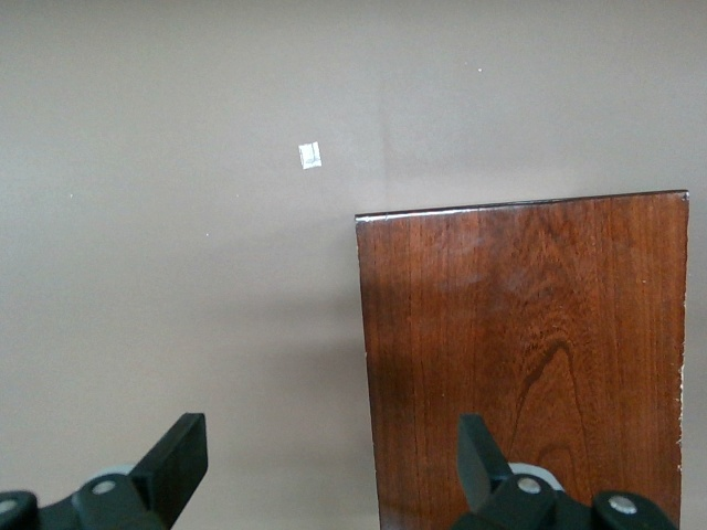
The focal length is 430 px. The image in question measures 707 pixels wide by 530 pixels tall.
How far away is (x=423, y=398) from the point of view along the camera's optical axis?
353 mm

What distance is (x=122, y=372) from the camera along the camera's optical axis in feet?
1.905

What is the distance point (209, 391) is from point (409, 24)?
0.533 metres

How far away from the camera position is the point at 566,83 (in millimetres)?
511

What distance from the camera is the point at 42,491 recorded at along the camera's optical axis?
24.01 inches

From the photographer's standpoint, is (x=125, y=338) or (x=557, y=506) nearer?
(x=557, y=506)

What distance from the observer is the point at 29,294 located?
1.868ft

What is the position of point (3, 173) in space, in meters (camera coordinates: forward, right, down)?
(0.547, -0.455, -0.124)

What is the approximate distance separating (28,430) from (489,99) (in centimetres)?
76.3

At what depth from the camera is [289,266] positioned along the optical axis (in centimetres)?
55.2

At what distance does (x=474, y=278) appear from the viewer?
33.8 centimetres

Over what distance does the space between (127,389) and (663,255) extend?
2.079 feet

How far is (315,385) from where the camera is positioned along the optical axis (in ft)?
1.883

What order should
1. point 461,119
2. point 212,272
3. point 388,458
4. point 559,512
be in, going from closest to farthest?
point 559,512 < point 388,458 < point 461,119 < point 212,272

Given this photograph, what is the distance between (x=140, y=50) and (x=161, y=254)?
25.2 centimetres

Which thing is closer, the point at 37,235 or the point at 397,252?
the point at 397,252

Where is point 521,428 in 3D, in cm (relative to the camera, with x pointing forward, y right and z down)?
(35.5, 13.8, 13.3)

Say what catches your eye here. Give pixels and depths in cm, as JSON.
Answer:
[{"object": "box", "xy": [531, 354], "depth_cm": 34.6}]
